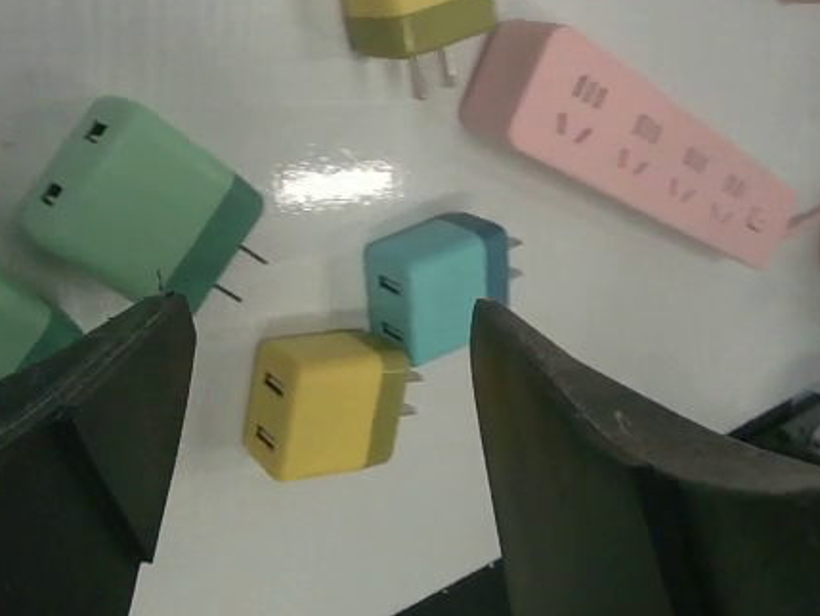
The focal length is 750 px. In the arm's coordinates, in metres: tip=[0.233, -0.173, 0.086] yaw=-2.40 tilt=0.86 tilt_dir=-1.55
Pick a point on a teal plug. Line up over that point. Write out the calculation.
Teal plug: at (132, 201)
Spot straight below the gripper: (210, 246)
Error right in the picture ~ -0.018 m
Error up in the picture ~ 0.014 m
Picture right, in the arm's axes = (cos(yaw), sin(yaw)) = (cos(-2.40), sin(-2.40)) = (-0.737, -0.675)
Picture up, in the arm's axes = (-sin(yaw), cos(yaw)) = (0.675, -0.737)
Move = error right * picture right + error up * picture up = -0.018 * (-0.737, -0.675) + 0.014 * (0.675, -0.737) = (0.023, 0.002) m
New position = tip + move = (0.233, -0.173) + (0.023, 0.002) = (0.256, -0.171) m
Length of the move = sqrt(0.023**2 + 0.002**2) = 0.023 m
Lined up before the move (within 0.02 m)? 0.023 >= 0.02, so no
